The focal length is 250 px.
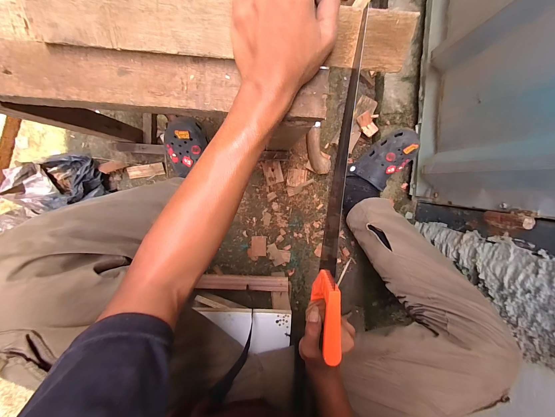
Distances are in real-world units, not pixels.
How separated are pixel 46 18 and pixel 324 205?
0.650 m

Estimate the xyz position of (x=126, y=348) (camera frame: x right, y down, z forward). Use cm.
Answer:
(-11.6, 10.8, 19.1)

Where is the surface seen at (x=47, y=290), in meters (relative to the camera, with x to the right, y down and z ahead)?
(-0.214, 0.076, 0.230)

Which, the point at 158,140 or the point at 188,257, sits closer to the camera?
the point at 188,257

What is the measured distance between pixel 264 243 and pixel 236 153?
1.699 feet

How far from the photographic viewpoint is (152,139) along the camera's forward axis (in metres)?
0.687

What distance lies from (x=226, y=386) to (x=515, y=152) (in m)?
0.600

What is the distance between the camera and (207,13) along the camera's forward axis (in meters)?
0.251

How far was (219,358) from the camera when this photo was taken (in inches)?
15.86

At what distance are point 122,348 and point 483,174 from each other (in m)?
0.589

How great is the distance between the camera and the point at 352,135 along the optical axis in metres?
0.703

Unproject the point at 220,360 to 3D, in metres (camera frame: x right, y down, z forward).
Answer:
(-0.092, 0.247, 0.403)

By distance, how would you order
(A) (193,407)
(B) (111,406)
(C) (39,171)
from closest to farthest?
(B) (111,406) → (A) (193,407) → (C) (39,171)

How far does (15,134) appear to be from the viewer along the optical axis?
0.668m

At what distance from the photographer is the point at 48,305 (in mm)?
233

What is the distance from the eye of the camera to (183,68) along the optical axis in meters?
0.284

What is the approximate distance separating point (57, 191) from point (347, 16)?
2.518ft

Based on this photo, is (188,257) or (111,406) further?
(188,257)

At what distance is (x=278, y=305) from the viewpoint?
0.592 metres

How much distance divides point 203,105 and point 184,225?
0.476ft

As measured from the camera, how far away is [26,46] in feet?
0.881

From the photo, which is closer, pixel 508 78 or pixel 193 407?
pixel 193 407

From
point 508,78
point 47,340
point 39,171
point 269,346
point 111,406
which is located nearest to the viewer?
point 111,406
